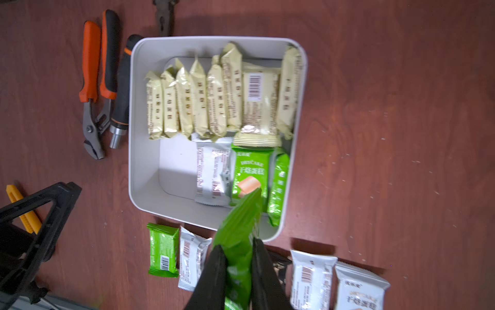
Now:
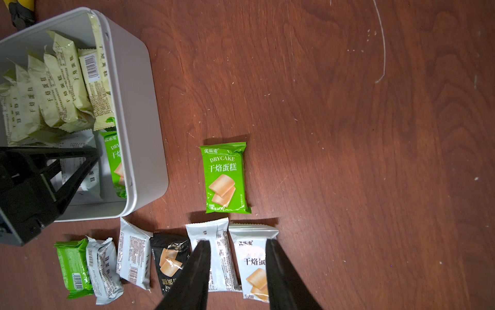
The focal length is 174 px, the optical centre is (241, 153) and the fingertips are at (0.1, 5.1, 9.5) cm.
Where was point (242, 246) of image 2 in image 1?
[348, 286]
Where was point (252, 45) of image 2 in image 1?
[417, 110]
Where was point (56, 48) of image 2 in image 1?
[225, 58]
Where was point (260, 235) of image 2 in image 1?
[370, 282]
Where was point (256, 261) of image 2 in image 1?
[358, 302]
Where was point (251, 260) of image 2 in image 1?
[354, 299]
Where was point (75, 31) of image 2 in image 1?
[255, 49]
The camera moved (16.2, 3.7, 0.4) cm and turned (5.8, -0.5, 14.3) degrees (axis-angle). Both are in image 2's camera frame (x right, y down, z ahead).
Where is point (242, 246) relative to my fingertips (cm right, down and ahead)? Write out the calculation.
Match in image 1: (348, 286)
Lens distortion: small
Without the rotation = (348, 286) rotated by (-5.8, 0.5, -14.3) degrees = (393, 282)
Shift in x = 393 - 242 = 151 px
Pixels from centre = 393 - 241 = 152 px
Depth = (focal length * move right - pixels from centre * move ahead) / shift = (174 * 16.2 - 152 * 0.4) / 151 = (2818.8 - 60.8) / 151 = 2758 / 151 = 18.3 cm
Right of the camera: about 0.1 cm
Down from the camera: about 9.2 cm
From the fingertips = (right, down, depth) - fingertips = (0.1, 9.2, 18.3) - (0.1, 5.1, 9.5) = (0.0, 4.1, 8.8) cm
Between the fingers? no
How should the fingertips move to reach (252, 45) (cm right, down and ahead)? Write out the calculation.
Match in image 1: (417, 110)
Lens distortion: small
Without the rotation = (417, 110) rotated by (-5.8, 0.5, -14.3) degrees = (401, 87)
Shift in x = 401 - 252 = 149 px
Pixels from centre = 401 - 241 = 160 px
Depth = (focal length * move right - pixels from centre * move ahead) / shift = (174 * 16.2 - 160 * 0.4) / 149 = (2818.8 - 64) / 149 = 2754.8 / 149 = 18.5 cm
Right of the camera: about 1.2 cm
Down from the camera: about -10.7 cm
From the fingertips = (right, down, depth) - fingertips = (1.2, -10.7, 18.5) - (0.1, 5.1, 9.5) = (1.1, -15.8, 9.0) cm
Between the fingers? no
